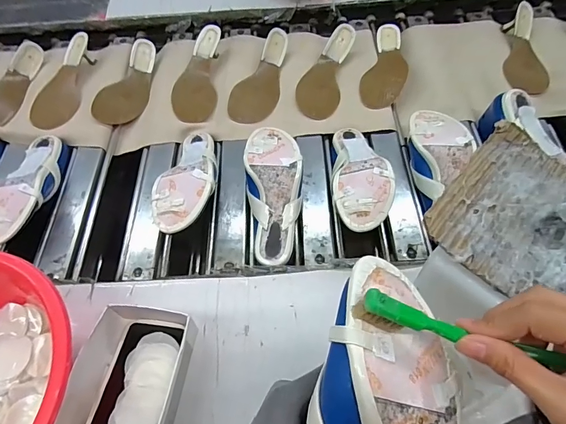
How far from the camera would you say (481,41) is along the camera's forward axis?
0.807 metres

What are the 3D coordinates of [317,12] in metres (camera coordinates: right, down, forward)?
(0.078, -0.452, 0.874)

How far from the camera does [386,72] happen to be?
2.487 ft

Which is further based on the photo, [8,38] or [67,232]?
[8,38]

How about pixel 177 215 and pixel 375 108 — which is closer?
pixel 177 215

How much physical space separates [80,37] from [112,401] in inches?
28.16

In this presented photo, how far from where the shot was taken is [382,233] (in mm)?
583

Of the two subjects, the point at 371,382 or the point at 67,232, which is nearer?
the point at 371,382

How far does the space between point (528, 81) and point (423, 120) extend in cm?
28.5

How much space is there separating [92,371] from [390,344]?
0.350m

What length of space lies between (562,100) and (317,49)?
49.4cm

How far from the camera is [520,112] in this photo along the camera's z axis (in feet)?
2.049

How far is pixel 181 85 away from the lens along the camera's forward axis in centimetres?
77.5

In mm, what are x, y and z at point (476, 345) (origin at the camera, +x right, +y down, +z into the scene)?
(114, 78, 228)

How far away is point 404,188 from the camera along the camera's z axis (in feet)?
2.096

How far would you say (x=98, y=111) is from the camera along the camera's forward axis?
2.383 feet

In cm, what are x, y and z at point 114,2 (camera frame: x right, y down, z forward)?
(-39.0, -48.5, 89.3)

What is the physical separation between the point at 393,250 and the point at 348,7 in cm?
59.1

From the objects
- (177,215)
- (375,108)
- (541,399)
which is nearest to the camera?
(541,399)

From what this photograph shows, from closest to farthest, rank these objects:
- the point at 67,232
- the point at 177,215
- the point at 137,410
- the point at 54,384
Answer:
the point at 54,384 < the point at 137,410 < the point at 177,215 < the point at 67,232

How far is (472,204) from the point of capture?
36.3 cm

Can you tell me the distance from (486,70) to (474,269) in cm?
59.8

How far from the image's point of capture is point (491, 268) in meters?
0.330
